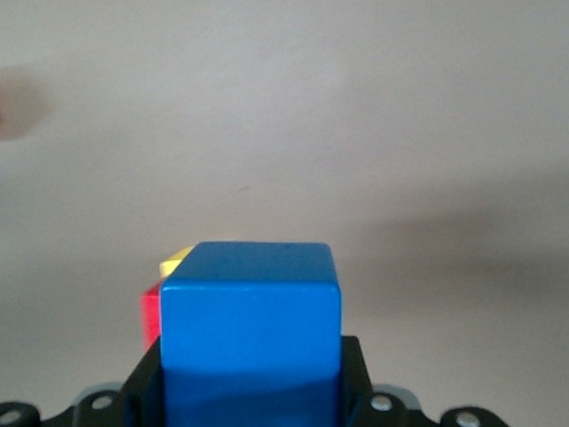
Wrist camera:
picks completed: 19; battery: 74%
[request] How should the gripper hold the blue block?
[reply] Firmly, by its flat opposite sides.
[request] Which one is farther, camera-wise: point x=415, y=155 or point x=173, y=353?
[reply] Point x=415, y=155, I'd say.
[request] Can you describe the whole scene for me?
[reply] A shiny blue block fills the lower middle of the view, with black gripper parts on either side of it. Parts of something red and something yellow peek out behind its left side. The background is a plain greyish surface with soft shadows, and a blurry brownish patch shows at the left edge.
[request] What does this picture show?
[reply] A glossy blue block sits between black gripper parts, with a bit of red and yellow visible behind it, against a plain pale surface.
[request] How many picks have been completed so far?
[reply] 19 picks have been completed so far.
